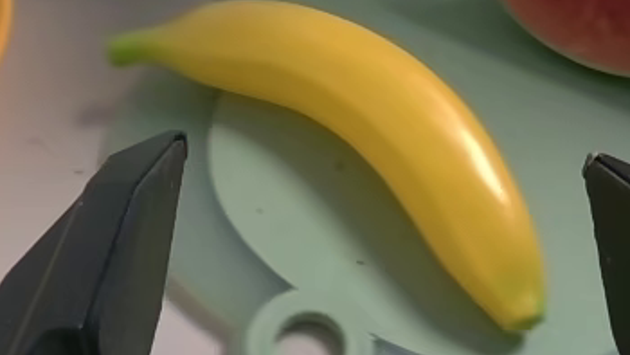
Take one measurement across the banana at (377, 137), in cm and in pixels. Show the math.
True size ≈ 13.3 cm
Edges: (193, 10), (538, 249)
Apparent size = √((538 - 193)² + (249 - 10)²) = 420 px
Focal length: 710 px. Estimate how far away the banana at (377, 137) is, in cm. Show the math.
Depth = focal length · true size / apparent size = 710 · 13.3 / 420 = 22.5 cm
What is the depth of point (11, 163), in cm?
23.1
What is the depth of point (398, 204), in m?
0.221
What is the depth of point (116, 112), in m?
0.246
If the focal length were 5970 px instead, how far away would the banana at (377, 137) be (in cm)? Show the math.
Depth = focal length · true size / apparent size = 5970 · 13.3 / 420 = 189.1 cm
